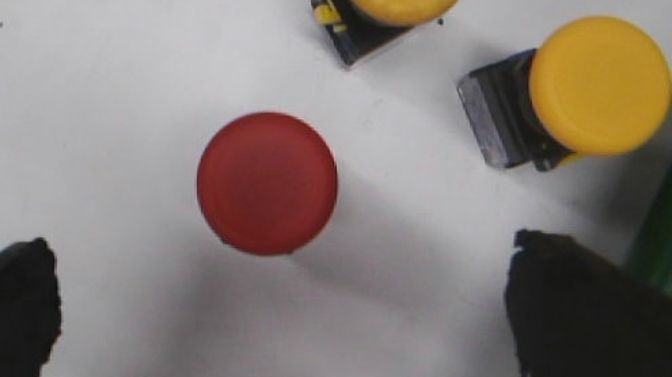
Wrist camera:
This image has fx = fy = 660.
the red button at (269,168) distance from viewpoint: 17.8 cm.
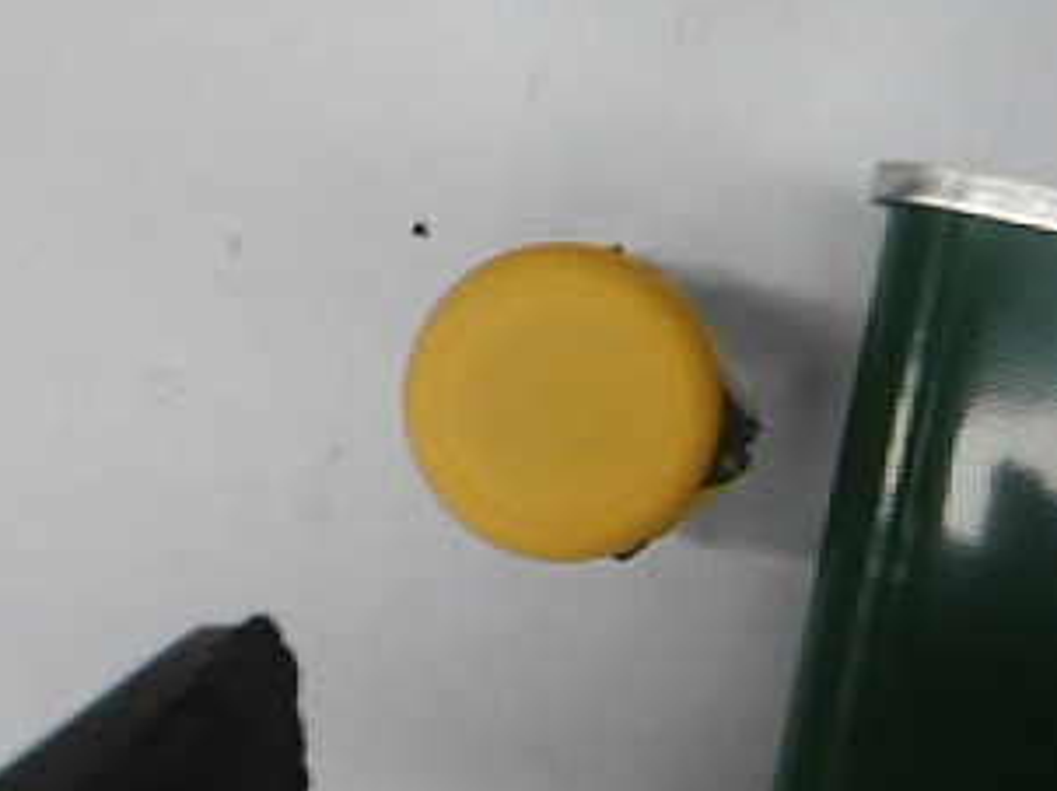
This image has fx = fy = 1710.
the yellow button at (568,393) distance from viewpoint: 20.4 cm.
